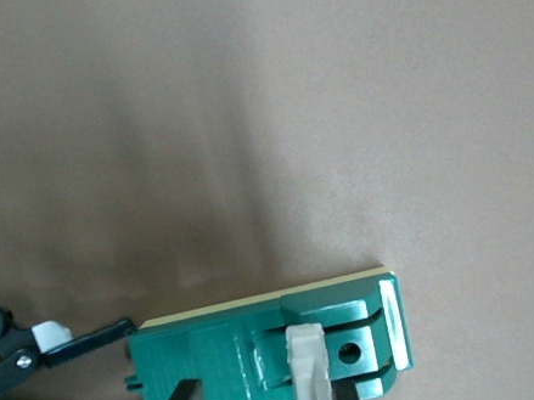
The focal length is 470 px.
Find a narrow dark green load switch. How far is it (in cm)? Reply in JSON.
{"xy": [230, 344], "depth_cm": 20.1}
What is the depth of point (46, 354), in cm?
19.7
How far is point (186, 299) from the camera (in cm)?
22.9
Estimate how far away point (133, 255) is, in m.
0.23
